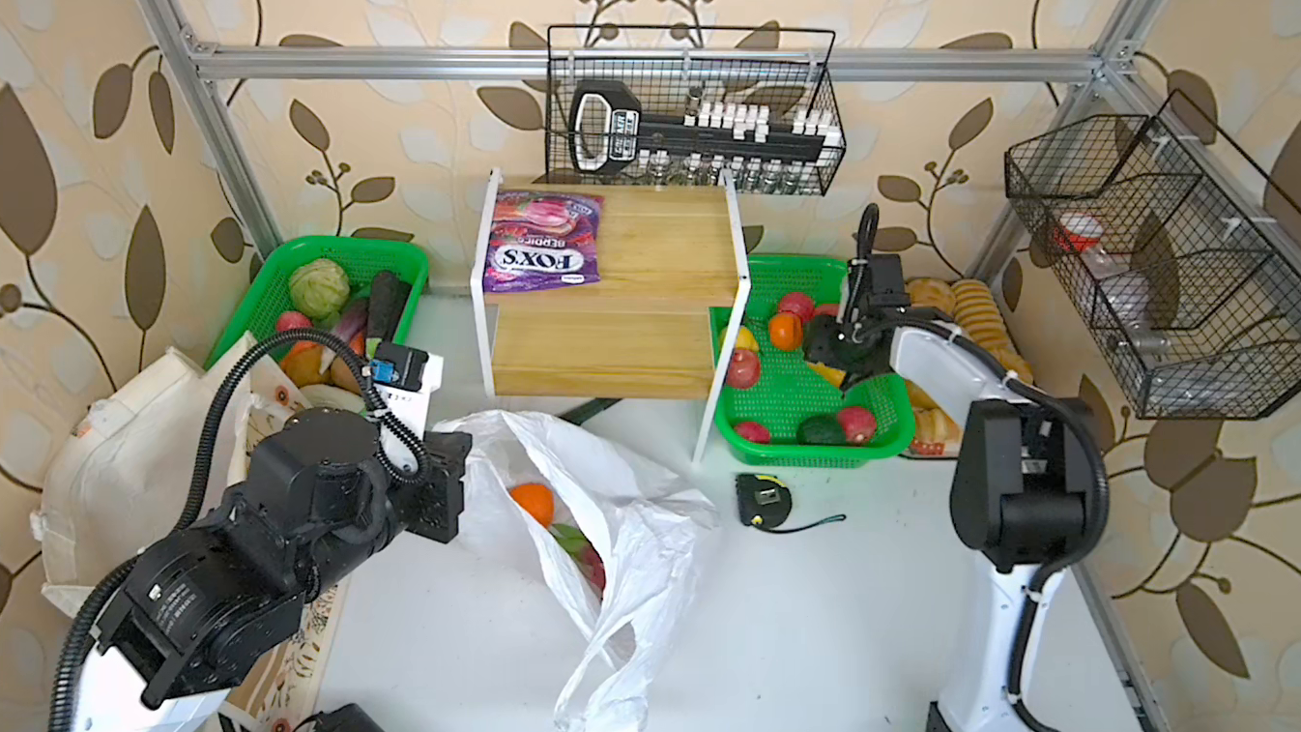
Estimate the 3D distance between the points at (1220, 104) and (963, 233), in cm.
39.8
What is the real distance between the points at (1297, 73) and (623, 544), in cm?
80.9
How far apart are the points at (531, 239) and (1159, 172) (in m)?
0.72
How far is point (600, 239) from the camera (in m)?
0.82
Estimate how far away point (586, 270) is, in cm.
76.5
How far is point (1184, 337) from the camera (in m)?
0.76
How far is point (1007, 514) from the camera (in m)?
0.57
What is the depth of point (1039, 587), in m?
0.58
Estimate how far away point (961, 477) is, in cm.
59.6
